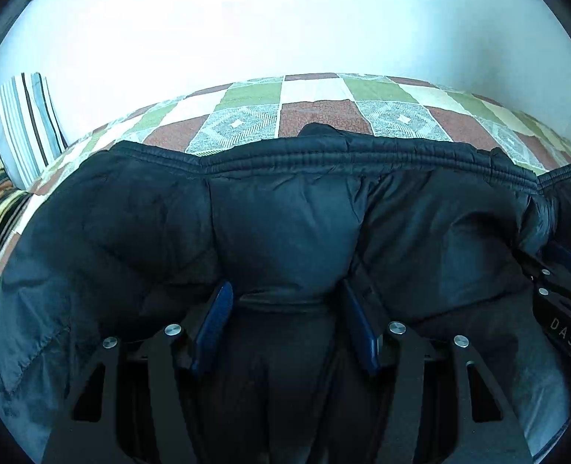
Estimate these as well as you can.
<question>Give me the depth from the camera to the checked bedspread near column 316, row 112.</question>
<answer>About 23.4 centimeters.</answer>
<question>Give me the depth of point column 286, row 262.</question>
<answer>About 10.3 centimeters.</answer>
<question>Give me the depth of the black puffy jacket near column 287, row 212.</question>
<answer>About 10.4 centimeters.</answer>
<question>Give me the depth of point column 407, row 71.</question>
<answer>About 34.1 centimeters.</answer>
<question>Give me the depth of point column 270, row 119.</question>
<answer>About 23.3 centimeters.</answer>
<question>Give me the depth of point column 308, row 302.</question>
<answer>About 10.3 centimeters.</answer>
